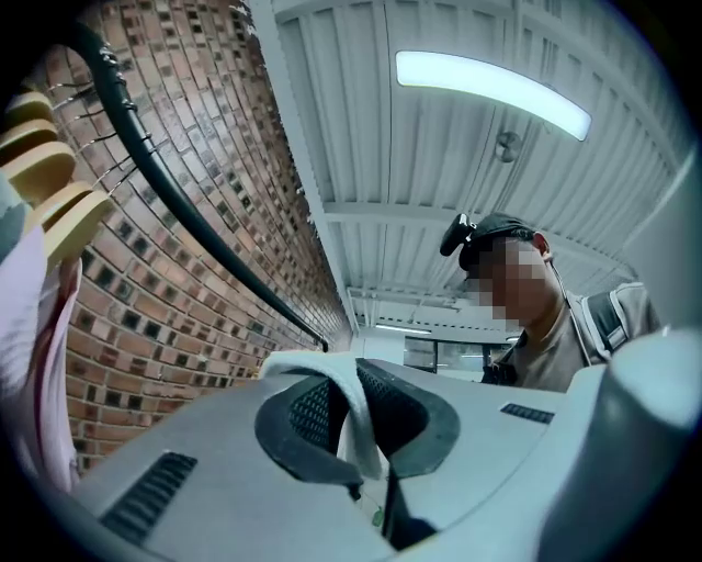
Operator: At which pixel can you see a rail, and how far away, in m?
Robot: (199, 225), 0.15 m
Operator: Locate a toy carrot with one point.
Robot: I can't find the toy carrot in this picture.
